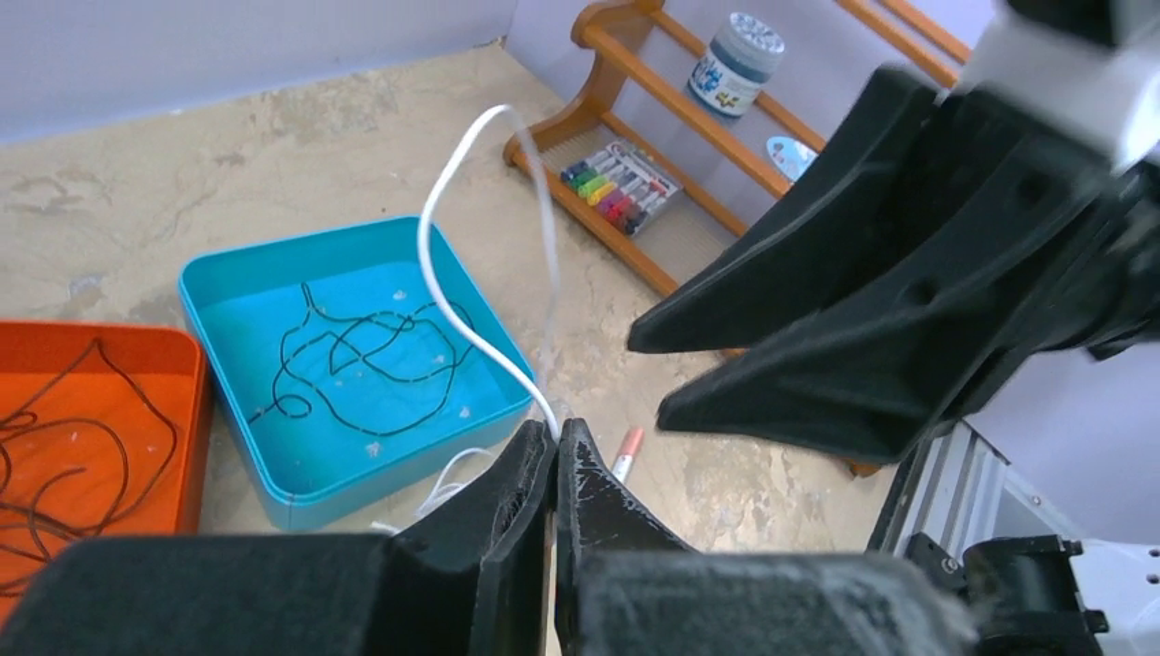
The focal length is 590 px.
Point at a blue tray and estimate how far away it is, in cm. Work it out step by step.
Position in the image: (360, 392)
Edge pixels: (297, 237), (411, 482)
Apparent span = sqrt((411 - 297)^2 + (482 - 237)^2) = 270 px
Physical span ≈ 19.5 cm
Depth = focal length * physical span / apparent span = 590 * 19.5 / 270 = 42.6 cm
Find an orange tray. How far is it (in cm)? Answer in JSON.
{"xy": [66, 461], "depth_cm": 33.4}
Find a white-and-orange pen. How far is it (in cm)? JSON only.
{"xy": [634, 438], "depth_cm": 49.6}
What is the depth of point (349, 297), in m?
0.47
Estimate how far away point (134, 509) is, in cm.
33.3
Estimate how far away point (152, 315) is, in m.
0.40
